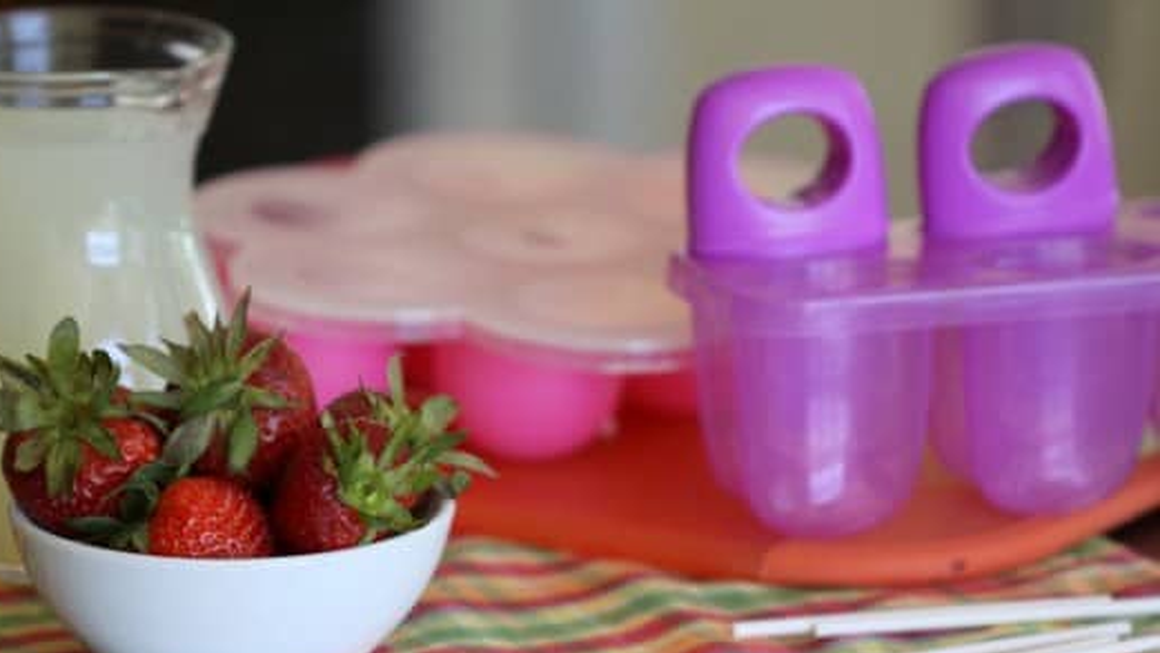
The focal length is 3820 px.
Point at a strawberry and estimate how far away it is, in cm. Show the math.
Pixel: (370, 469)
Edge pixels: (274, 531), (455, 413)
Size in the image = √((455 − 274)² + (531 − 413)²) = 216 px
Actual size ≈ 5.5 cm
Depth = focal length × actual size ÷ size in the image = 3820 × 5.5 ÷ 216 = 97.3 cm
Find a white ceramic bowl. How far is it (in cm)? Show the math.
Pixel: (232, 605)
Edge pixels: (54, 609), (419, 596)
Size in the image = √((419 − 54)² + (609 − 596)²) = 365 px
Actual size ≈ 9.3 cm
Depth = focal length × actual size ÷ size in the image = 3820 × 9.3 ÷ 365 = 97.3 cm
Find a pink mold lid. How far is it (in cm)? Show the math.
Pixel: (468, 246)
Edge pixels: (205, 232), (793, 174)
Size in the image = √((793 − 205)² + (232 − 174)²) = 591 px
Actual size ≈ 18.8 cm
Depth = focal length × actual size ÷ size in the image = 3820 × 18.8 ÷ 591 = 121.5 cm
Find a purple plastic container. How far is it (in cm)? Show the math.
Pixel: (1018, 223)
Edge pixels: (1009, 50), (1054, 509)
Size in the image = √((1054 − 1009)² + (509 − 50)²) = 461 px
Actual size ≈ 13.3 cm
Depth = focal length × actual size ÷ size in the image = 3820 × 13.3 ÷ 461 = 110.2 cm
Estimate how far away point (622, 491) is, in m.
1.15
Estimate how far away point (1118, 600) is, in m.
1.06
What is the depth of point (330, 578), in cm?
96.7
